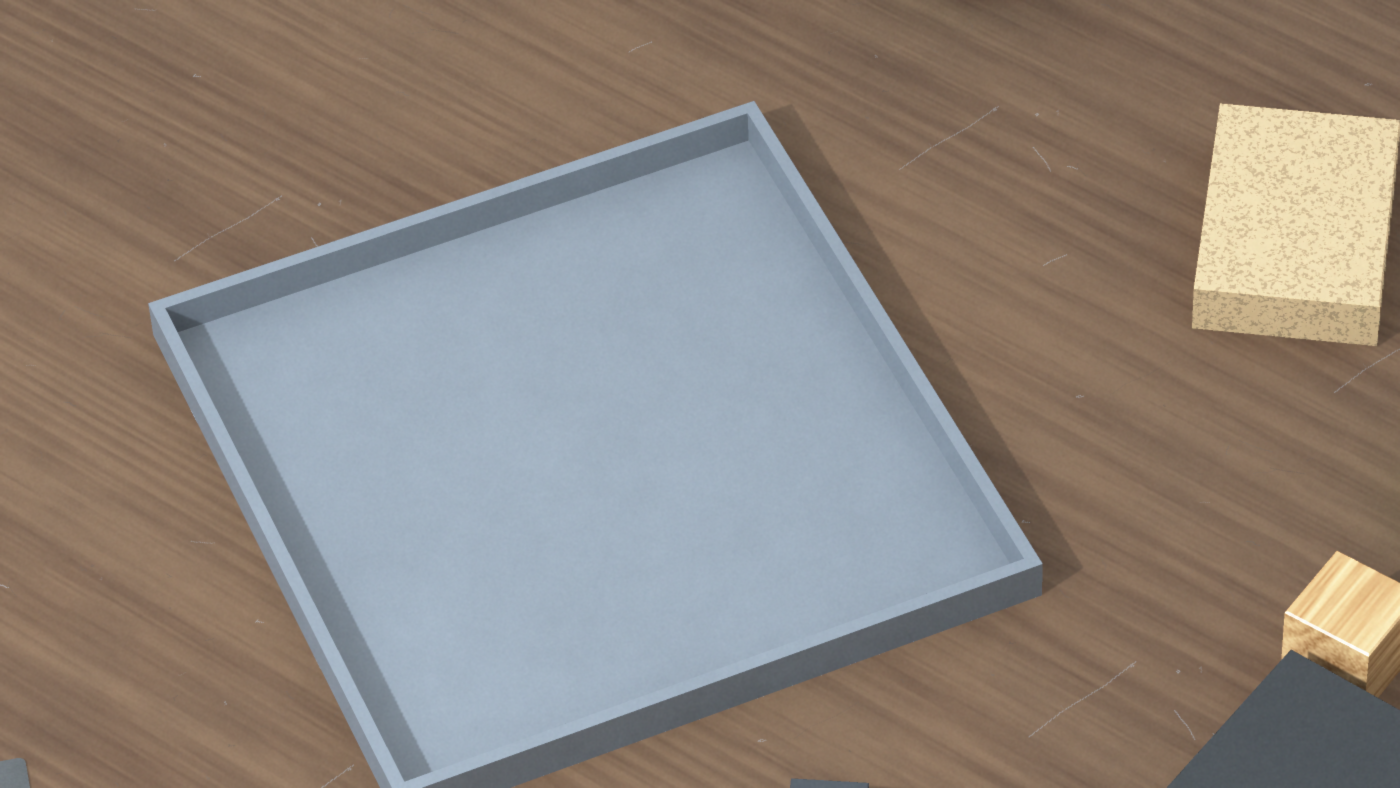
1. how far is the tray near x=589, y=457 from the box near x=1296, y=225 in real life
33 centimetres.
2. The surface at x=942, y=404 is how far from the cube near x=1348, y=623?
22 centimetres.
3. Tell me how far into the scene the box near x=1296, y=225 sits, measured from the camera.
247 centimetres.
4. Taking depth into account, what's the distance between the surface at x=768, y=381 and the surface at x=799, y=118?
16 centimetres.
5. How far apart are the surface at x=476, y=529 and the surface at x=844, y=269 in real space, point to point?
21 centimetres.
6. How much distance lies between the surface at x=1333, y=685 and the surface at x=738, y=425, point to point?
30 centimetres.
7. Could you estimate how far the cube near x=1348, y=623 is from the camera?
230 centimetres.
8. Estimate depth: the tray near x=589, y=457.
242 centimetres.
